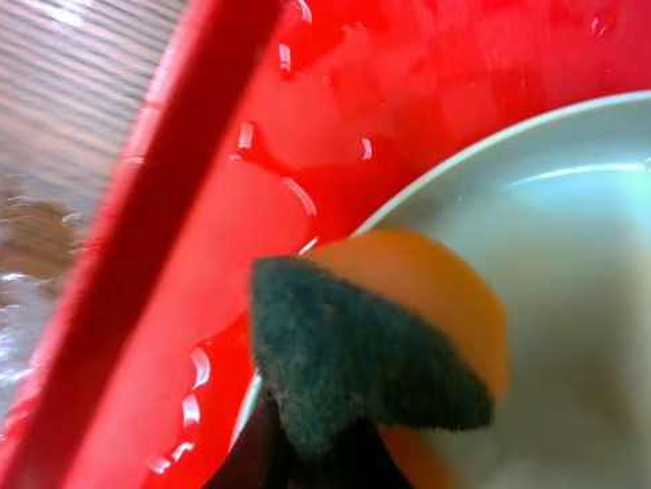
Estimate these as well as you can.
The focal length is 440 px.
For the sponge near (380, 355) versus pixel (351, 201), the deeper object is pixel (351, 201).
In camera coordinates, pixel (577, 359) has a depth of 111 millimeters.
Relative to the camera, the tray floor near (339, 150) sits at a depth of 105 millimeters.
Relative to pixel (365, 416), pixel (583, 428) is further back by 40 millimeters.
From where the picture was taken, pixel (444, 435) is about 111 millimeters away.
Pixel (311, 313) has a depth from the camera of 70 millimeters.
